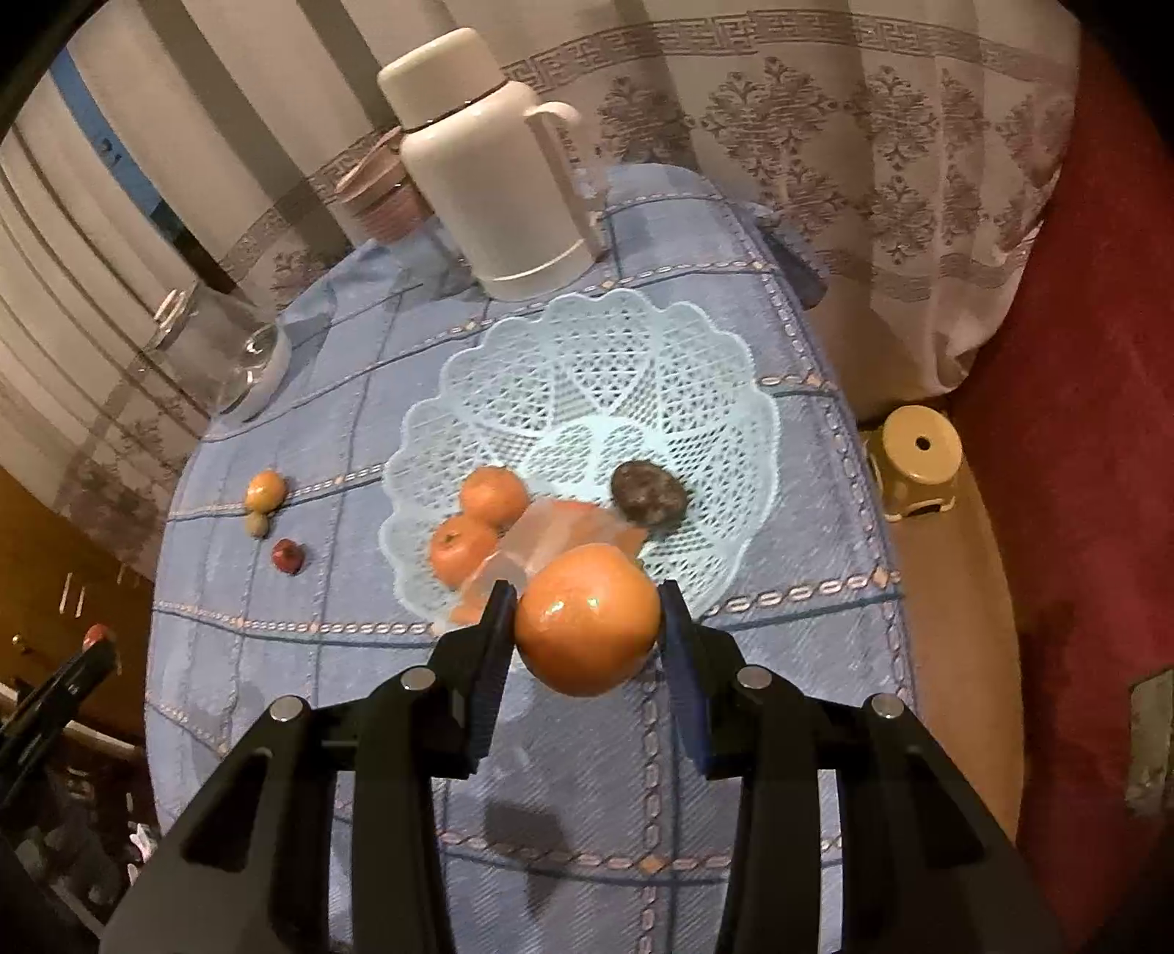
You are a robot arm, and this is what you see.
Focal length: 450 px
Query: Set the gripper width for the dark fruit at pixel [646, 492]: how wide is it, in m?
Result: Around 0.040 metres across.
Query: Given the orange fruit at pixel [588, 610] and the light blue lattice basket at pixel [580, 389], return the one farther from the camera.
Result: The light blue lattice basket is more distant.
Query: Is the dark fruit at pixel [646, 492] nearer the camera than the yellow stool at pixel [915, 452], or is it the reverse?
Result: Going with the dark fruit.
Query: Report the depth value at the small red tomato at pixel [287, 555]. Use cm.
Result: Depth: 31.2 centimetres.
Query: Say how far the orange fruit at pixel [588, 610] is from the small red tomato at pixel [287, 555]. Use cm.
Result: That's roughly 32.5 centimetres.
